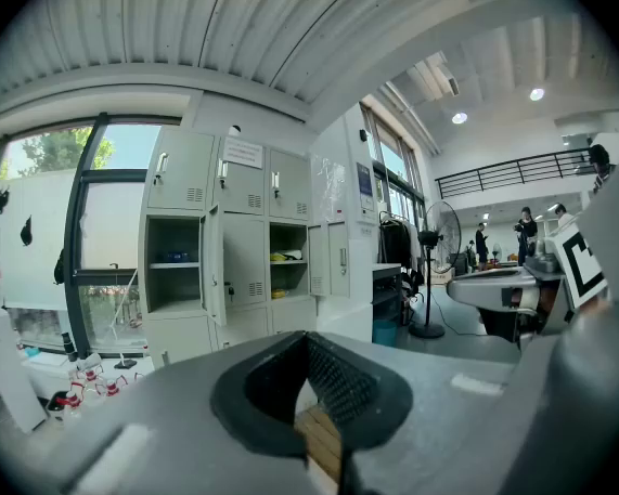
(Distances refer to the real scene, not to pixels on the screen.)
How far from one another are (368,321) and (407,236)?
165.7 centimetres

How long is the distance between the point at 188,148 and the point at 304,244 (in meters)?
0.86

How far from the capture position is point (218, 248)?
481mm

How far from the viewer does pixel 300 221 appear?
96.2cm

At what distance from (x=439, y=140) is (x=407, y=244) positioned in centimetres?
573.1

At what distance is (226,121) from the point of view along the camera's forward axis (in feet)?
3.65

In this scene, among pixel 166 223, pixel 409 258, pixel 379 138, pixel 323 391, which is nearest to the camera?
pixel 323 391

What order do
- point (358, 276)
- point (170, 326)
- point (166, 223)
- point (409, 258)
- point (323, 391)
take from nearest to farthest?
point (323, 391) → point (170, 326) → point (166, 223) → point (358, 276) → point (409, 258)

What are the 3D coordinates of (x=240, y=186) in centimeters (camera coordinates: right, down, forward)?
(-34.7, -30.8, 75.8)

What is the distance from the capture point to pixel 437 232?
1507 mm

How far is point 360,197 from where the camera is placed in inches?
79.45

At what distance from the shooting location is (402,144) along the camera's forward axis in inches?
167.89

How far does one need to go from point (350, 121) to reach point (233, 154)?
89.66 inches

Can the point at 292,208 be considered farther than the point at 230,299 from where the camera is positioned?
Yes

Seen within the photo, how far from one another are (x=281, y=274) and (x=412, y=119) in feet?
18.88

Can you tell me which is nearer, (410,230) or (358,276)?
(358,276)

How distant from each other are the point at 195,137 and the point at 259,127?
881 millimetres

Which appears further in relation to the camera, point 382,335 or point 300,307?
point 382,335

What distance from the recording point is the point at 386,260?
2.10 m

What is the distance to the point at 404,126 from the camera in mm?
3849

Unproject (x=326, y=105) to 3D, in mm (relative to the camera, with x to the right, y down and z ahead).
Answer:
(183, -1425, 1341)

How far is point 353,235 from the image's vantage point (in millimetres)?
1886

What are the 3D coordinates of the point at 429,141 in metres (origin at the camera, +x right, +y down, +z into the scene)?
(4.340, -3.827, 4.552)
